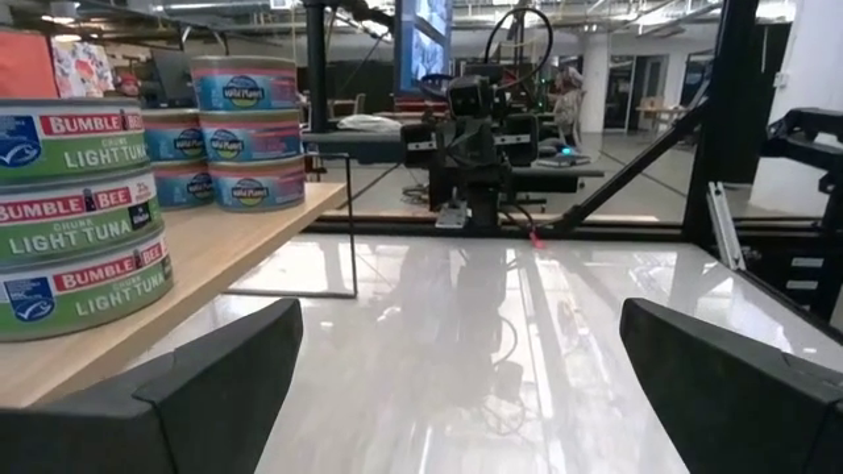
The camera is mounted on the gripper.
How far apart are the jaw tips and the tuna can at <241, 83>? Approximately 30.5 centimeters.
